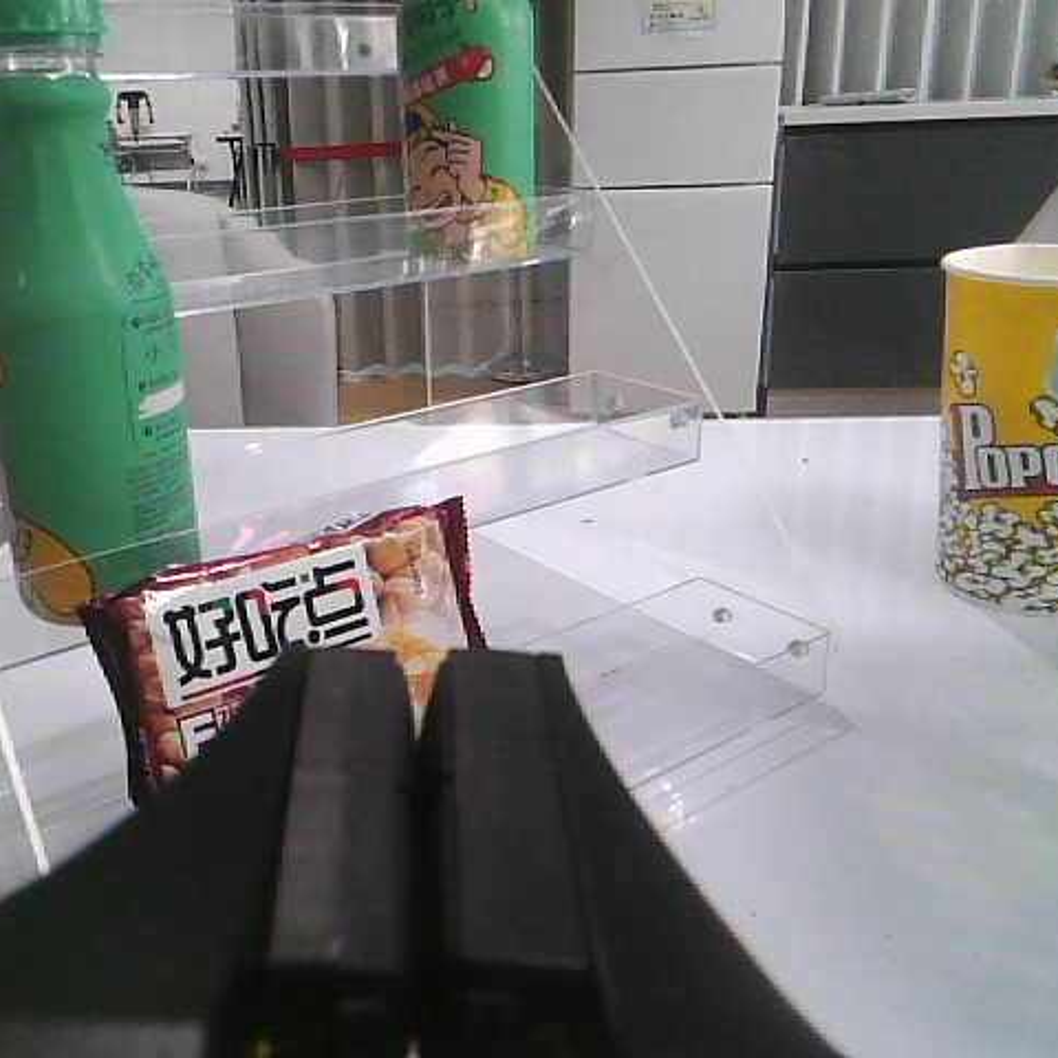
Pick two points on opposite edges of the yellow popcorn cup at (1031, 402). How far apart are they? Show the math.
Actual span ≈ 19.7 cm
Edges: (1028, 608), (1035, 242)
Span in pixels = √((1035 − 1028)² + (608 − 242)²) = 366 px
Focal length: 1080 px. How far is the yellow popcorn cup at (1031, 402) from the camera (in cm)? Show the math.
Depth = focal length × actual span ÷ span in pixels = 1080 × 19.7 ÷ 366 = 58.1 cm
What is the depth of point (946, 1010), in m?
0.332
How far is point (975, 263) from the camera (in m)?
0.569
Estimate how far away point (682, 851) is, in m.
0.406
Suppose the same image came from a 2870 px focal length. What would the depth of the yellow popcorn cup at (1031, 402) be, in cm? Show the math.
Depth = focal length × actual span ÷ span in pixels = 2870 × 19.7 ÷ 366 = 154.5 cm
